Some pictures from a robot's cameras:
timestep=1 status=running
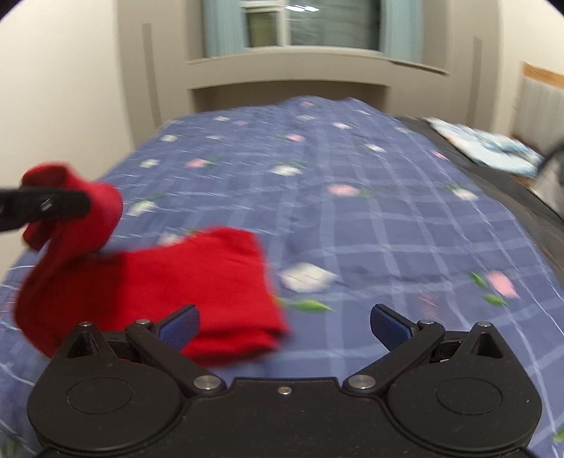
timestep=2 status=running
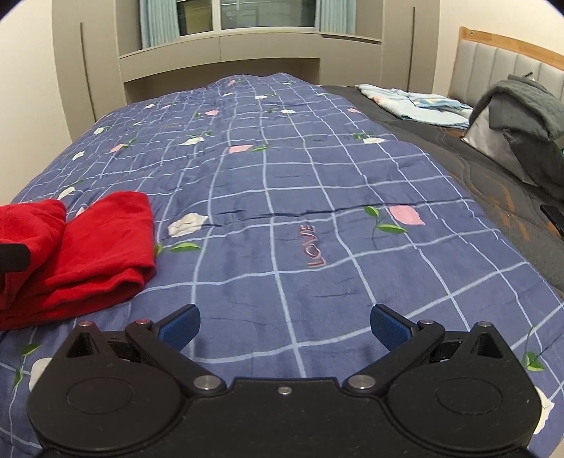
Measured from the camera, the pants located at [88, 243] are 0.228 m away.
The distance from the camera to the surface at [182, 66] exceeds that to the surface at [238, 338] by 1.147 m.
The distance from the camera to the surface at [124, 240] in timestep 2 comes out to 0.232 m.
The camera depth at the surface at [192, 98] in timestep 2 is 0.894 m.
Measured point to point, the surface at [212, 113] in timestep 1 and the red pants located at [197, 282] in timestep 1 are 1.089 m apart.
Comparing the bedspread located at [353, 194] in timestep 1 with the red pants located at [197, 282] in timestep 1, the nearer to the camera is the red pants.
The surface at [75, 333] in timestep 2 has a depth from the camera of 0.066 m.
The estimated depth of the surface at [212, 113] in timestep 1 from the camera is 1.093 m.
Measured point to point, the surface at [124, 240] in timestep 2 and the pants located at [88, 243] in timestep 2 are 0.051 m apart.
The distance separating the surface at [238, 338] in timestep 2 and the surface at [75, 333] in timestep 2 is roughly 0.112 m.
